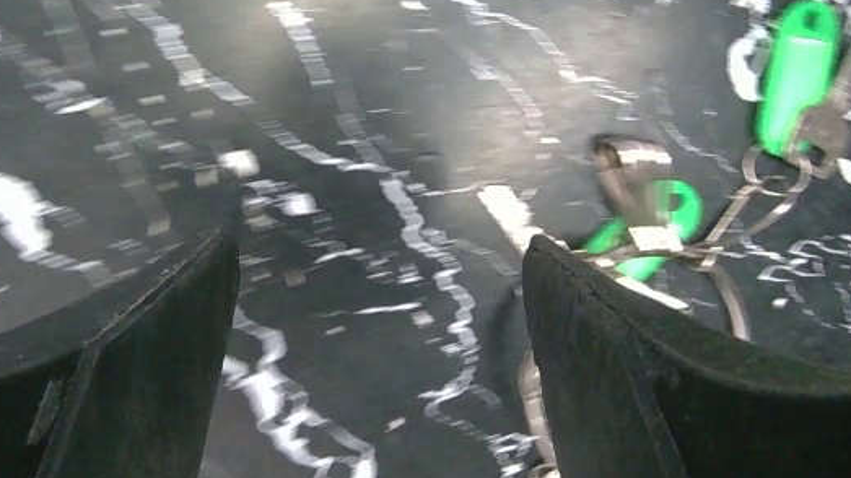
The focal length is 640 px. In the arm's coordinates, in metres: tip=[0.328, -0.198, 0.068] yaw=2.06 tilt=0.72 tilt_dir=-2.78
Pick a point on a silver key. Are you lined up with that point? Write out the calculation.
Silver key: pixel (824, 127)
Spot straight below the gripper: (358, 199)
Offset right in the picture ≈ 0.149 m
Offset up in the picture ≈ 0.023 m
Picture right, in the arm's axes = (cos(yaw), sin(yaw)) = (cos(2.06), sin(2.06)) = (-0.470, 0.883)
Picture up, in the arm's axes = (-sin(yaw), cos(yaw)) = (-0.883, -0.470)
Move = offset right · picture right + offset up · picture up = 0.149 · (-0.470, 0.883) + 0.023 · (-0.883, -0.470) = (-0.090, 0.121) m
New position = tip + move = (0.328, -0.198) + (-0.090, 0.121) = (0.238, -0.077) m
Length of the move = √((-0.090)² + 0.121²) = 0.151 m
Lined up (within 0.02 m)? 0.151 ≥ 0.02, so no
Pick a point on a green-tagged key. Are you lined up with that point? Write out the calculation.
Green-tagged key: pixel (806, 46)
Spot straight below the gripper: (358, 199)
Offset right in the picture ≈ 0.139 m
Offset up in the picture ≈ 0.047 m
Picture right, in the arm's axes = (cos(yaw), sin(yaw)) = (cos(2.06), sin(2.06)) = (-0.470, 0.883)
Picture up, in the arm's axes = (-sin(yaw), cos(yaw)) = (-0.883, -0.470)
Move = offset right · picture right + offset up · picture up = 0.139 · (-0.470, 0.883) + 0.047 · (-0.883, -0.470) = (-0.107, 0.101) m
New position = tip + move = (0.328, -0.198) + (-0.107, 0.101) = (0.221, -0.097) m
Length of the move = √((-0.107)² + 0.101²) = 0.147 m
Lined up (within 0.02 m)? 0.147 ≥ 0.02, so no
